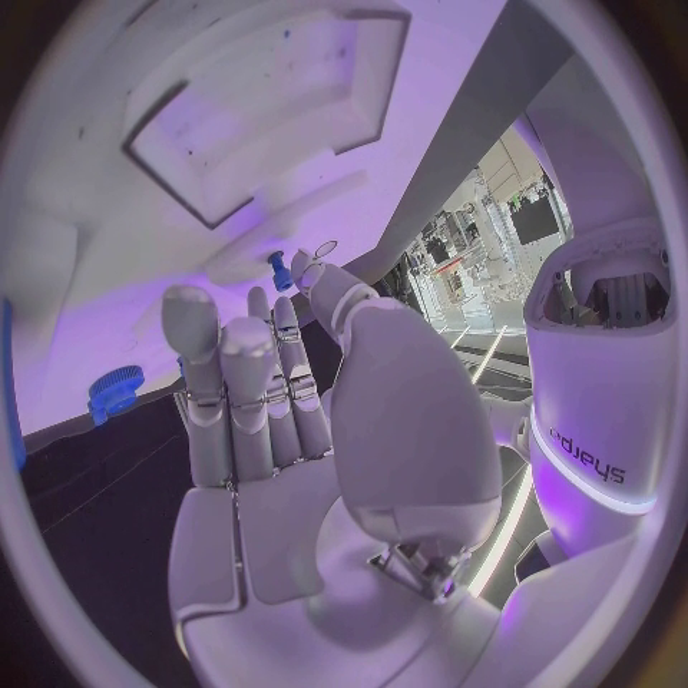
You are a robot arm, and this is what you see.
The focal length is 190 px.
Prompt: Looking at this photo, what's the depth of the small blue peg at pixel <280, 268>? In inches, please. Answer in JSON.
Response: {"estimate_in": 4.8}

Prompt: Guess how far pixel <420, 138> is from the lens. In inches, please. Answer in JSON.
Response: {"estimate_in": 3.5}

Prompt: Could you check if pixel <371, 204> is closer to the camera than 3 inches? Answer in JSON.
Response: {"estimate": false}

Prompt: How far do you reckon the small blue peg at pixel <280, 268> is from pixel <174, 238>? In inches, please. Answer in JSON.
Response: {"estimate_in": 2.7}

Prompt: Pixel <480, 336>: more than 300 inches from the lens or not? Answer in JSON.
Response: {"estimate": false}

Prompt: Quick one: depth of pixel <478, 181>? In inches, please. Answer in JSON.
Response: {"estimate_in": 66.3}

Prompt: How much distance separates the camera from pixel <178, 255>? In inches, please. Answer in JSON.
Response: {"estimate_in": 2.8}

